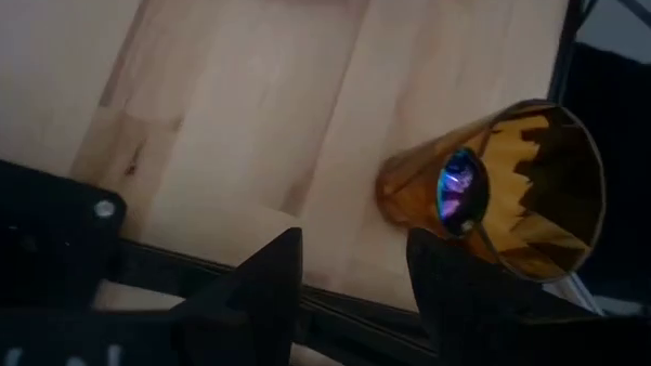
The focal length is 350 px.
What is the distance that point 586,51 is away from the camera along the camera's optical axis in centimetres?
35.2

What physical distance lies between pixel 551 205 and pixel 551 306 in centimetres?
15.1

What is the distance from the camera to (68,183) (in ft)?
0.587

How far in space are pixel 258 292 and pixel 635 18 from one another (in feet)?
1.685

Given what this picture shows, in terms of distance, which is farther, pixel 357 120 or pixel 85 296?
pixel 357 120

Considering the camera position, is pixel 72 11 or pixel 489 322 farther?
pixel 72 11

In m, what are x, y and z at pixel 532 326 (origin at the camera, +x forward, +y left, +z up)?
(0.052, -0.031, -0.022)

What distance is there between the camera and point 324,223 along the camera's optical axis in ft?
0.839

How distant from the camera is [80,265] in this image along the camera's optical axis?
0.180 meters

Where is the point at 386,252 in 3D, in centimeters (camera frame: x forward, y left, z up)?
(27.5, -4.8, -5.5)

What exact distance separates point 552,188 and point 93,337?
0.210 meters

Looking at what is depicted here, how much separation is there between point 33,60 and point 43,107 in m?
0.026

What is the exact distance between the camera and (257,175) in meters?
0.238

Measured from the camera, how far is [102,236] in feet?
0.606

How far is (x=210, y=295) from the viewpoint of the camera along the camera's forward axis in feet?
0.208

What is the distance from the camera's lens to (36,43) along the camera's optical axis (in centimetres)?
19.2

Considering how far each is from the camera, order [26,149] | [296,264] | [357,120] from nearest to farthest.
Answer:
1. [296,264]
2. [26,149]
3. [357,120]
